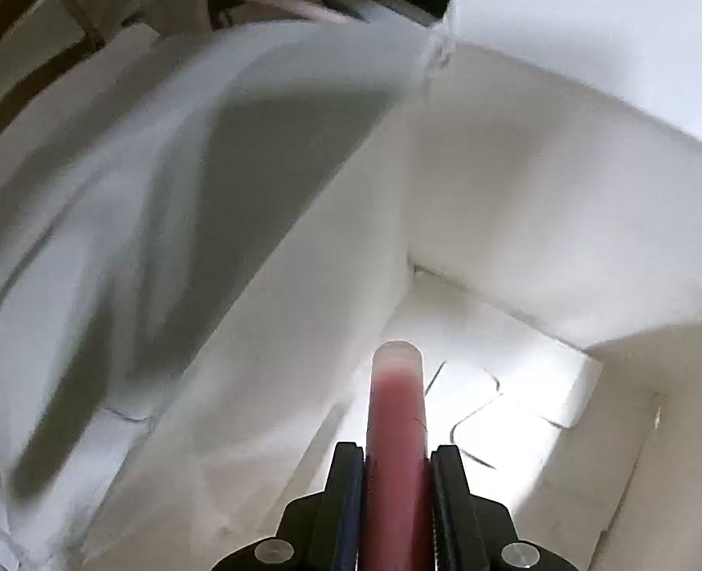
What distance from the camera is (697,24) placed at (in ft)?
0.284

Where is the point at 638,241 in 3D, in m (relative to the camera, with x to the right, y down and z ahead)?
(0.097, -0.017, 0.148)

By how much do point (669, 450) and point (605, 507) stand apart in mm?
39

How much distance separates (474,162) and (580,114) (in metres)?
0.045

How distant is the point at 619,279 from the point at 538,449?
85 millimetres

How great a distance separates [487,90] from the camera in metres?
0.127

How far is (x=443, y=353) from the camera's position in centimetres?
22.3

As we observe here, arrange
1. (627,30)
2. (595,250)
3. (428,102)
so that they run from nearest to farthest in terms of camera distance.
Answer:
(627,30) → (428,102) → (595,250)

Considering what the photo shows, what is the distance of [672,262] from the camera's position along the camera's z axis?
0.146m

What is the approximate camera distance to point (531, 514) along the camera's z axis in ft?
0.616

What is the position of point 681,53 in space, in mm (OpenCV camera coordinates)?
(79, -60, 92)

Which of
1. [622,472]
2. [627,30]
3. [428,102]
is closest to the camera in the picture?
[627,30]

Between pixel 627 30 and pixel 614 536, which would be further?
pixel 614 536

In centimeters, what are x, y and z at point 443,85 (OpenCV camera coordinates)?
(2.6, -5.8, 13.2)

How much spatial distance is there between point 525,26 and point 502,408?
0.162m

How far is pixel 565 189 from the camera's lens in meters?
0.148

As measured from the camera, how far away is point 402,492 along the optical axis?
0.303 feet

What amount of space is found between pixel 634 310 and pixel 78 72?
0.827ft

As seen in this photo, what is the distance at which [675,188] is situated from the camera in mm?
122

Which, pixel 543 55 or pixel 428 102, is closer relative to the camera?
pixel 543 55

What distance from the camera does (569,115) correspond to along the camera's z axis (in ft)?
0.397

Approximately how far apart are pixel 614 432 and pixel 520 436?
4.7 centimetres

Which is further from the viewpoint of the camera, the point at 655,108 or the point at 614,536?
the point at 614,536
